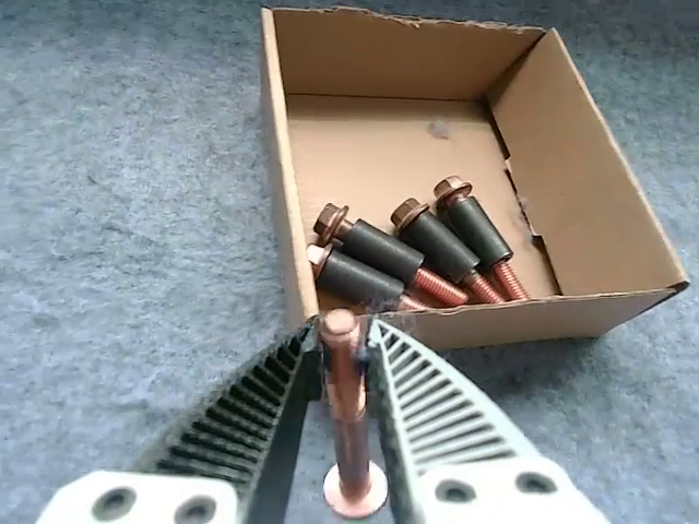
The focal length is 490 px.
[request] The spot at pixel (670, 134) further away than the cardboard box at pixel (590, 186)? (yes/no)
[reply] Yes
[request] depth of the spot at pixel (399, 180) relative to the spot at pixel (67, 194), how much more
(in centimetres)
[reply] About 3.6 cm
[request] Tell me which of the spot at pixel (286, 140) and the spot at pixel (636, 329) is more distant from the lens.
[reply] The spot at pixel (636, 329)
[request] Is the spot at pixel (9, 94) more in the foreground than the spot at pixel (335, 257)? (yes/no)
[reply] No
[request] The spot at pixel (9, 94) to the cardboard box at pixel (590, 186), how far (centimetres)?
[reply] About 28.0 cm
